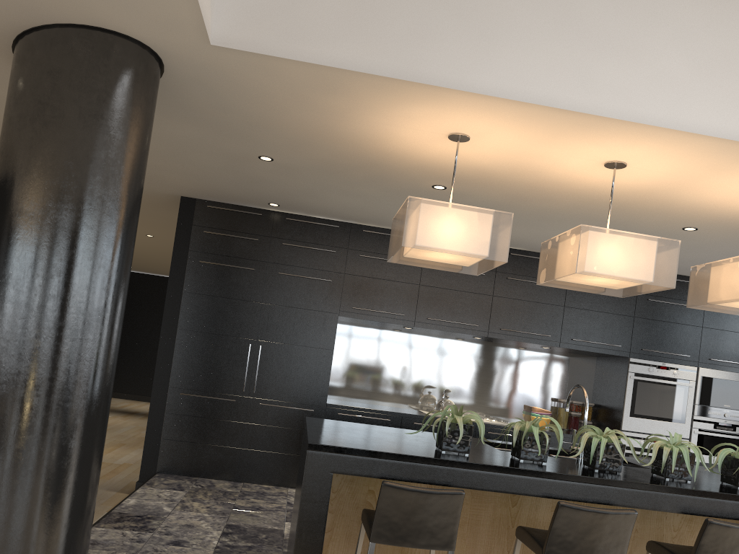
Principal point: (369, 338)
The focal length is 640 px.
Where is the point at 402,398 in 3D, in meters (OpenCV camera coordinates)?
(0.34, 0.63, 6.66)

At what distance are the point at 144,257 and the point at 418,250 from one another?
8674mm

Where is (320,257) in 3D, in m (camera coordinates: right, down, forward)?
(-0.46, -0.74, 5.91)

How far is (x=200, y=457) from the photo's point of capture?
574 cm

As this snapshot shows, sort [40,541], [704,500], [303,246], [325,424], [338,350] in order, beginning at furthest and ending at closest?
[338,350], [303,246], [325,424], [704,500], [40,541]

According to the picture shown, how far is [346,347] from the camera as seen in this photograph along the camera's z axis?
6.61 m

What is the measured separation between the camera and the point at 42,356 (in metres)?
2.72

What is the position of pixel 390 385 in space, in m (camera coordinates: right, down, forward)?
(0.21, 0.50, 6.65)

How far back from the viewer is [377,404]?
662 centimetres

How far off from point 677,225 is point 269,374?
3.56 m

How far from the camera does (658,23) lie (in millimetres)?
3019

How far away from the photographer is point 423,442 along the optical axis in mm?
3391

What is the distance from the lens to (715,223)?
4.43 m

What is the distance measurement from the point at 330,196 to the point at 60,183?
2624mm

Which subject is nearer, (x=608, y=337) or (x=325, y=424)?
(x=325, y=424)

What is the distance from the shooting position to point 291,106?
3361 millimetres

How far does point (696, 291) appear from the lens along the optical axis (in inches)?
149

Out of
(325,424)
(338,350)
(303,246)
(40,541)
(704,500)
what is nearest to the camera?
(40,541)

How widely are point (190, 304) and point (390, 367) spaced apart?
213 centimetres

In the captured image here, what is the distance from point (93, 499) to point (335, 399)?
3.76 m

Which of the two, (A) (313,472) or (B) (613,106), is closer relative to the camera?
(A) (313,472)

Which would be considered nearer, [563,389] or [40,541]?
[40,541]

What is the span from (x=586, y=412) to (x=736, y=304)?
1122 mm
